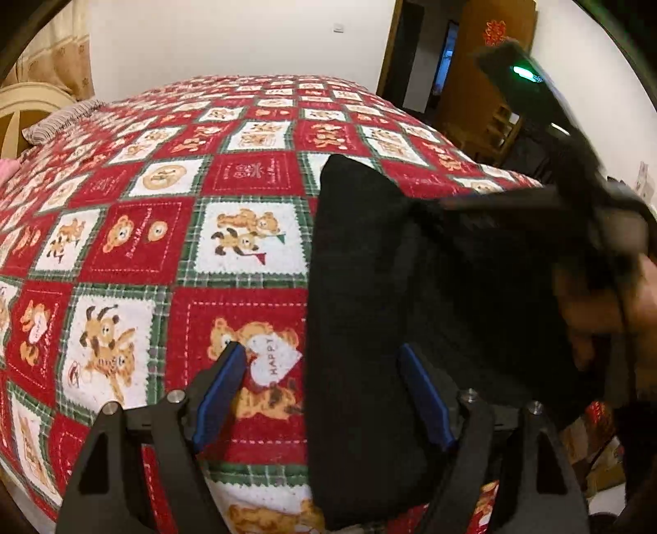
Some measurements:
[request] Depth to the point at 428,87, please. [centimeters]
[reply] Depth: 292.3 cm.
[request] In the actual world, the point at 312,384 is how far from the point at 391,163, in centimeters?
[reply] My estimate is 27.0 cm.
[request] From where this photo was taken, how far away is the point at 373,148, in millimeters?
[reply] It's about 304 mm away.
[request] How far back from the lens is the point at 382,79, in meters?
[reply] 1.726 m from the camera.
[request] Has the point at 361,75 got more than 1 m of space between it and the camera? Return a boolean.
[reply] true
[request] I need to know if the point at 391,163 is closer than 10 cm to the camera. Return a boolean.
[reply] false
